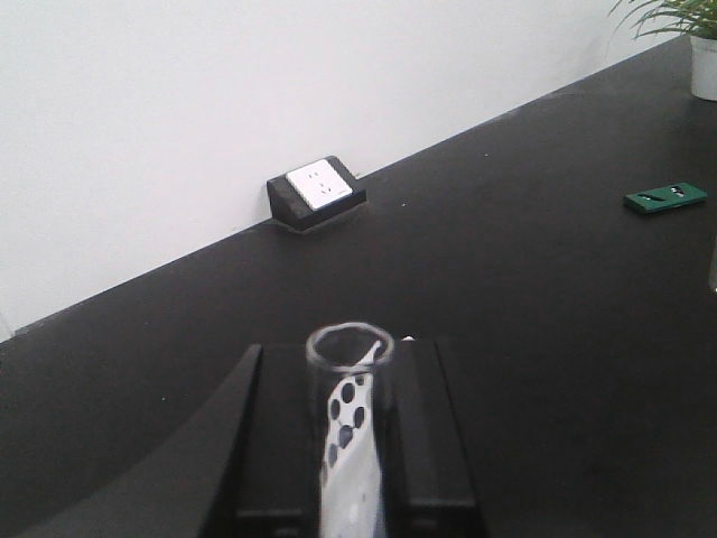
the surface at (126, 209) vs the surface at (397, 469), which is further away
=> the surface at (126, 209)
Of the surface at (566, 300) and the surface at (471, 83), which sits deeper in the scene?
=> the surface at (471, 83)
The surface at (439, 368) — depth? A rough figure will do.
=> about 0.11 m
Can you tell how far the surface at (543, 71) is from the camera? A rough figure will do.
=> about 1.35 m
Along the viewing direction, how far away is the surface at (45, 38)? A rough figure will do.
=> about 0.66 m
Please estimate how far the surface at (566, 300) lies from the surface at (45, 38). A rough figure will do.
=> about 0.69 m
